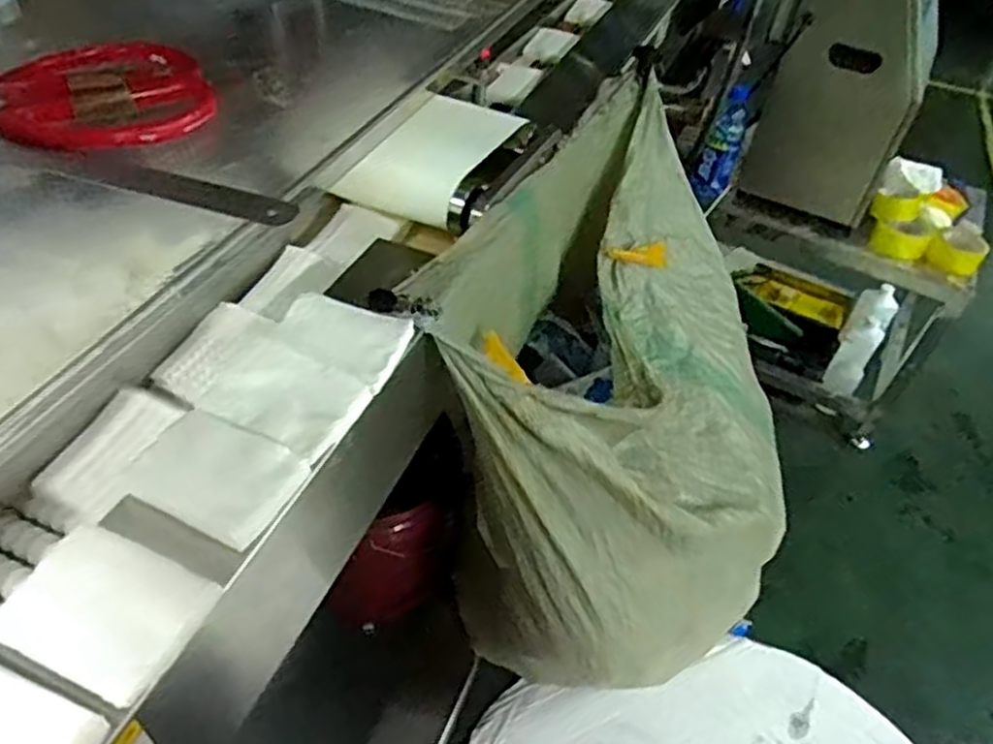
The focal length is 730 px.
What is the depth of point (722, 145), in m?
1.552
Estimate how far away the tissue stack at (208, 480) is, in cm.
47.6
